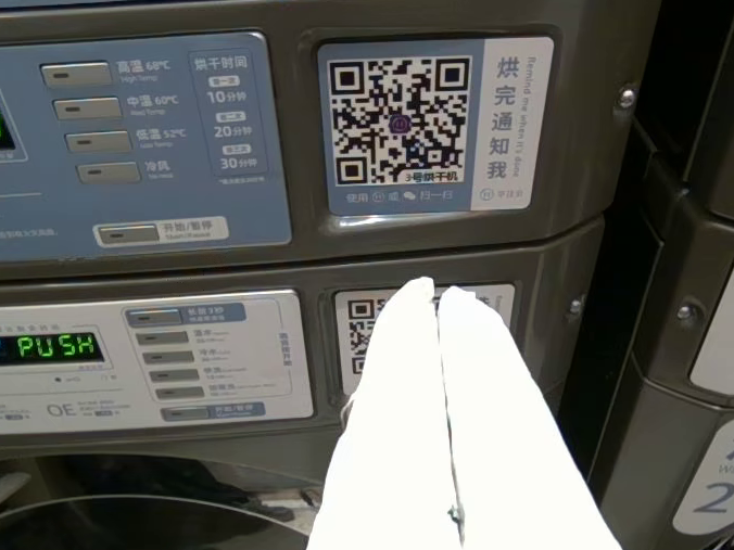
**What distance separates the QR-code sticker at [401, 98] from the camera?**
30.9 cm.

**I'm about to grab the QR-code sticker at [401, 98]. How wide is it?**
6.1 cm.

